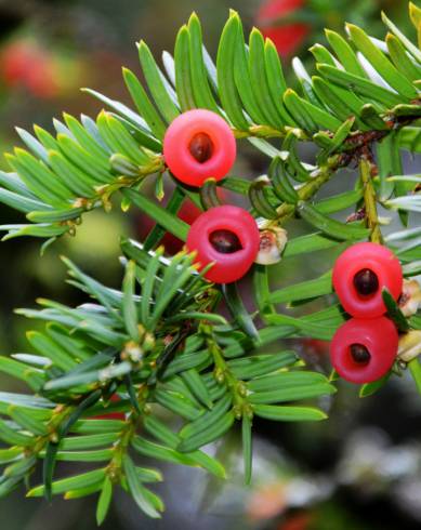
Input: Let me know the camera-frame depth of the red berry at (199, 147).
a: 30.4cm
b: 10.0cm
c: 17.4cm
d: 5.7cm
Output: c
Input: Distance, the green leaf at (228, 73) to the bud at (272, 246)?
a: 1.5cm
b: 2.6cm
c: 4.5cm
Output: b
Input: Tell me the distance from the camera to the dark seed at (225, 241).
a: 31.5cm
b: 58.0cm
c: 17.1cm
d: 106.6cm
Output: c
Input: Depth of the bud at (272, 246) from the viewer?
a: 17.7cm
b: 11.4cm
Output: a
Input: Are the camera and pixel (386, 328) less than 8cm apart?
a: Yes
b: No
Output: b
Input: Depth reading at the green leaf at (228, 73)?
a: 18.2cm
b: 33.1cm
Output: a
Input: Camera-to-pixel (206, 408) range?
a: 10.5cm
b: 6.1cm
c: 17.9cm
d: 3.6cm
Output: c
